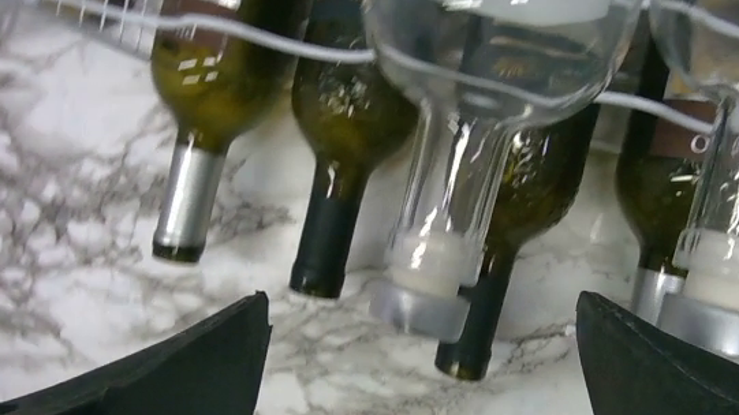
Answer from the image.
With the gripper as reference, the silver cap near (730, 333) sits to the right.
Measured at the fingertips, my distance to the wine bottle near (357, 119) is sixteen centimetres.
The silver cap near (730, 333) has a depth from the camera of fifteen centimetres.
